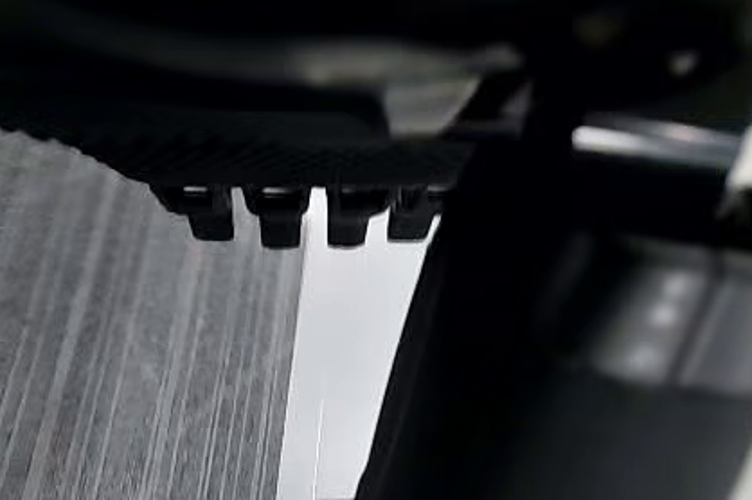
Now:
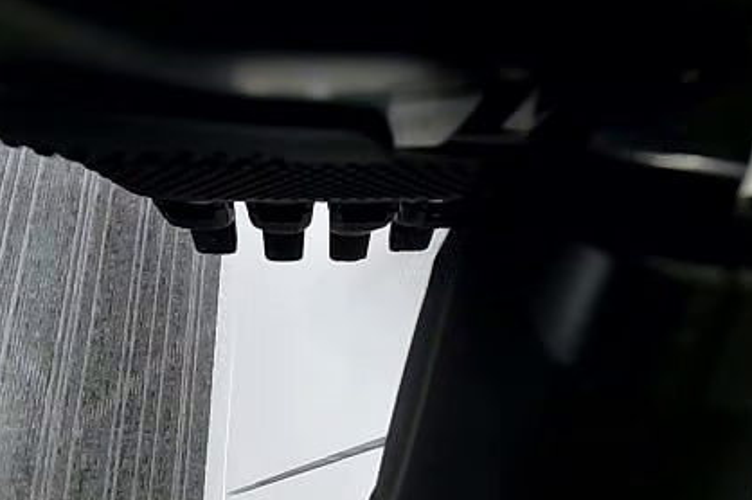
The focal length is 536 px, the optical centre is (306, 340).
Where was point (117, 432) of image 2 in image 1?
[212, 433]
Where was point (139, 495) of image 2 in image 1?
[226, 489]
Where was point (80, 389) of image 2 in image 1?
[184, 393]
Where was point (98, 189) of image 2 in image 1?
hidden
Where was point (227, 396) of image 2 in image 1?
[317, 415]
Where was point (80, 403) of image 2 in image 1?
[184, 405]
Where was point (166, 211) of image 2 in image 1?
on the gripper
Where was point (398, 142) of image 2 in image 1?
on the gripper
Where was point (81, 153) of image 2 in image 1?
on the gripper
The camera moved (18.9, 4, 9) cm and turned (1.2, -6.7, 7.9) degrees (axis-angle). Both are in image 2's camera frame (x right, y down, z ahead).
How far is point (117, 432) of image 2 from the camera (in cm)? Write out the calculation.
Same point in image 1: (212, 433)
Lens distortion: small
With the camera's turn undone = (212, 433) rotated by (-1.2, 6.7, -7.9) degrees = (289, 451)
Disparity in x = 289 - 117 = 172 px
Pixels from centre = 289 - 306 = -17 px
Depth = (focal length * move right - pixels from centre * move ahead) / disparity = (536 * 18.9 - (-17) * 9) / 172 = (10130.4 - (-153)) / 172 = 10283.4 / 172 = 59.8 cm
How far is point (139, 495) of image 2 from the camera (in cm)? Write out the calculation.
Same point in image 1: (226, 489)
Lens distortion: small
With the camera's turn undone = (226, 489) rotated by (-1.2, 6.7, -7.9) degrees = (311, 505)
Disparity in x = 311 - 139 = 172 px
Pixels from centre = 311 - 306 = 5 px
Depth = (focal length * move right - pixels from centre * move ahead) / disparity = (536 * 18.9 - 5 * 9) / 172 = (10130.4 - 45) / 172 = 10085.4 / 172 = 58.6 cm
